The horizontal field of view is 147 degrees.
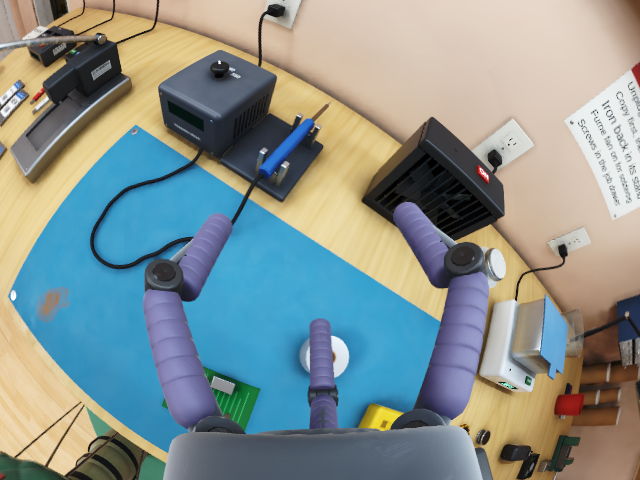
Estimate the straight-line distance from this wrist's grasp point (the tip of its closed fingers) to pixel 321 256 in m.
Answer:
0.200

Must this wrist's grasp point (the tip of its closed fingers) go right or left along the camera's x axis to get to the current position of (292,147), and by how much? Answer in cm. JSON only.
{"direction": "left", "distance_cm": 3.3}

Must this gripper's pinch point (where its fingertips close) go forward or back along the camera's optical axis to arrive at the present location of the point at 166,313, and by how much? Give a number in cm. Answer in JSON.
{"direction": "back", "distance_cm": 6.8}

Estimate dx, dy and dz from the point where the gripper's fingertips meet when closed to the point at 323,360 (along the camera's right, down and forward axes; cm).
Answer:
(0.4, 5.5, 0.1)

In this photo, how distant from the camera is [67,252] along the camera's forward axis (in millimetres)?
206

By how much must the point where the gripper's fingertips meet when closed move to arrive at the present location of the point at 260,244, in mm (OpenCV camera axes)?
(-72, -8, 177)

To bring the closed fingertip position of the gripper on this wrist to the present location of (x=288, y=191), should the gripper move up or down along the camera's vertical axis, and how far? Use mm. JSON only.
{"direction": "up", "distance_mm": 79}

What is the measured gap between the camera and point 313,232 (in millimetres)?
339

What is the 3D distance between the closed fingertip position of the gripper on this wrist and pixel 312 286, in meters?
0.188

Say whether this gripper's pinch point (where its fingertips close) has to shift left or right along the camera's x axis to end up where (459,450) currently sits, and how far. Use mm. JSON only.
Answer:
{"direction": "right", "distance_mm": 28}

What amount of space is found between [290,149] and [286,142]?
0.011 m

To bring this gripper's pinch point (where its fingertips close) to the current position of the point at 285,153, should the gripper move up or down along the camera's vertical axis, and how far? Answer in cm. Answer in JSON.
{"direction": "up", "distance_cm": 12.1}

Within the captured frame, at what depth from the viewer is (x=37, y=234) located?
189mm

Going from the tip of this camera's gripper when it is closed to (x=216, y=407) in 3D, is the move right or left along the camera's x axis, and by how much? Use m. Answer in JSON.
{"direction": "left", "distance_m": 0.024}

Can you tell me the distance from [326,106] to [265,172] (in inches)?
6.79

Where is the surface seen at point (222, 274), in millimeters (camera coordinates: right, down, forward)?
(-115, 41, 278)

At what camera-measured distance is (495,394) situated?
1.181 ft

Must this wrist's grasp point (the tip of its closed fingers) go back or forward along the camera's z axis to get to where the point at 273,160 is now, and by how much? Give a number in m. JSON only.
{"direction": "forward", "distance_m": 0.157}

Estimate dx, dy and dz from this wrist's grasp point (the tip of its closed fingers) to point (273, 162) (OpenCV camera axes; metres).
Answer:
(-0.053, -0.106, 0.156)
